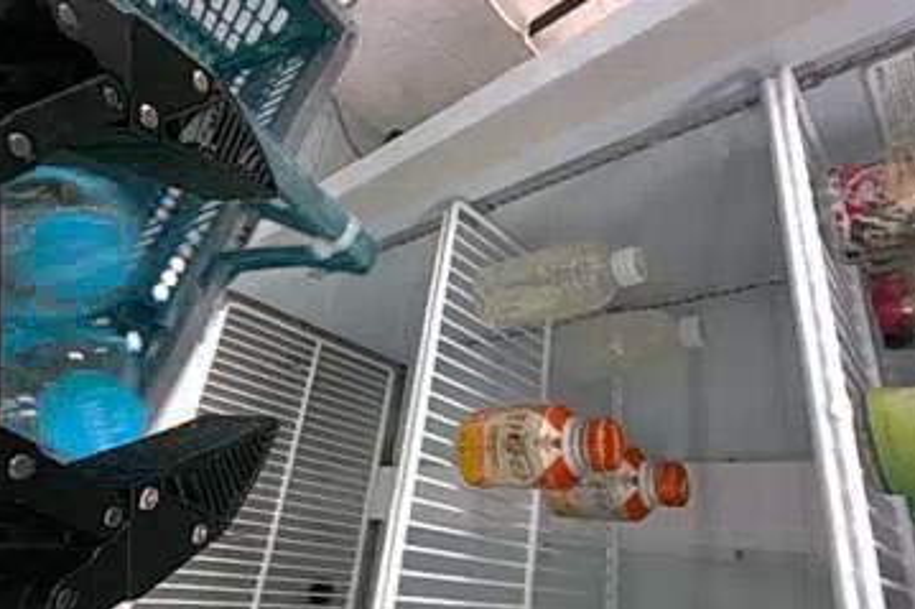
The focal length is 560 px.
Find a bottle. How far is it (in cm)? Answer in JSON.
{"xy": [531, 447], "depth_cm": 40.2}
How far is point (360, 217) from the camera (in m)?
0.589
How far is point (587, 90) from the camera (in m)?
0.401
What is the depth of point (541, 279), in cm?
46.5
